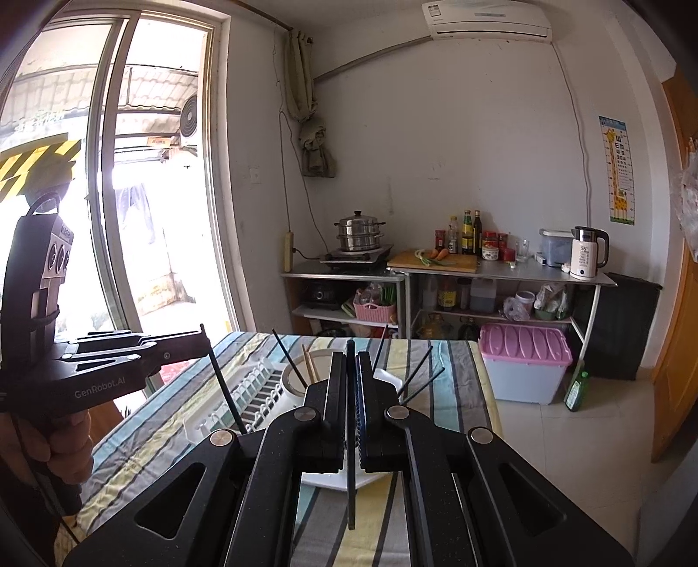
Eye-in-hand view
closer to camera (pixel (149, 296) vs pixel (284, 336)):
pixel (284, 336)
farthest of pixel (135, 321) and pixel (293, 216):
pixel (293, 216)
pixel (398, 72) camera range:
1.3 meters
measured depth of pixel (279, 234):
1.5 meters
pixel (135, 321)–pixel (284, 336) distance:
0.7 meters
